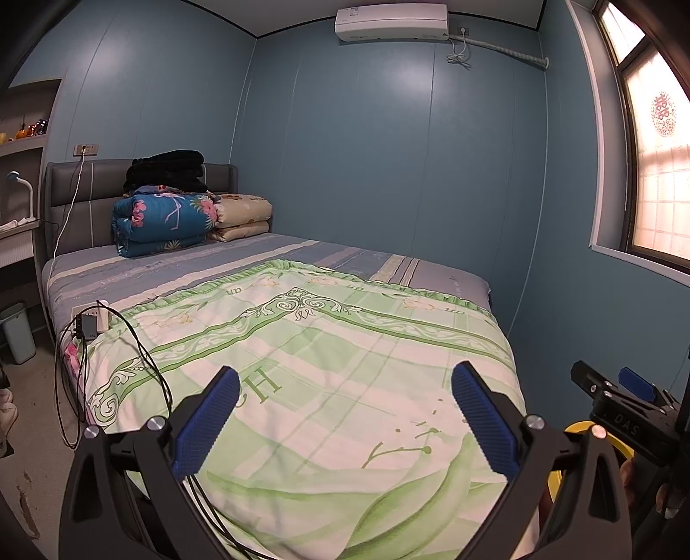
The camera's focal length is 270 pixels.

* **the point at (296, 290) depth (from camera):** 0.86 m.
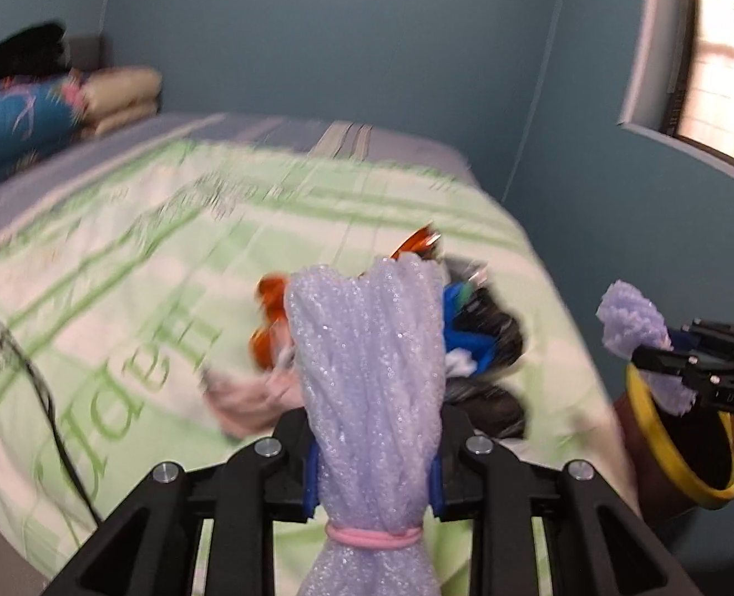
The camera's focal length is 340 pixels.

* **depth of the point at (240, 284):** 0.39 m.
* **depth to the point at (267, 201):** 0.58 m.
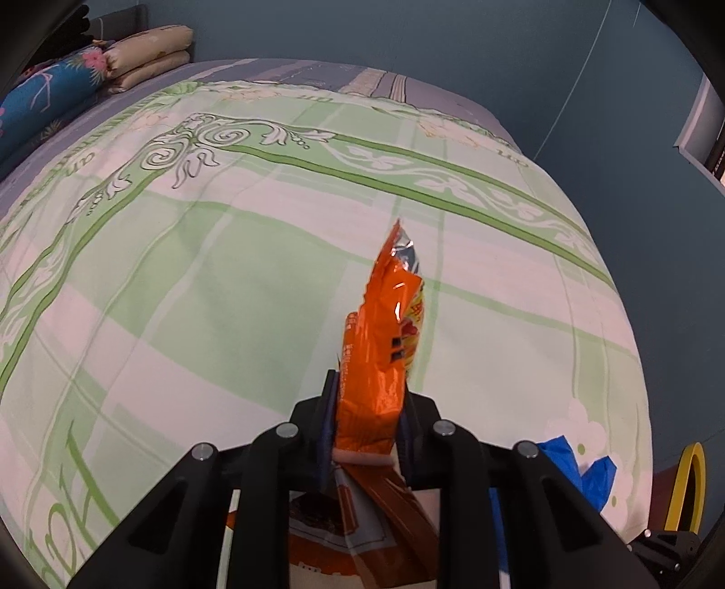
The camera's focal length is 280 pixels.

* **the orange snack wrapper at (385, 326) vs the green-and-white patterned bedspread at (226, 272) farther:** The green-and-white patterned bedspread.
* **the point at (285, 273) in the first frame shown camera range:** 1.01 m.
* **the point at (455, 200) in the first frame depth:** 1.59 m.
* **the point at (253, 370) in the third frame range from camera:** 0.14 m.
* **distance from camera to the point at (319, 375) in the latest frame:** 0.14 m.
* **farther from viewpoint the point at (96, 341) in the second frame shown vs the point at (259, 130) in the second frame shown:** The point at (259, 130) in the second frame shown.
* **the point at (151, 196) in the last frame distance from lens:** 0.19 m.
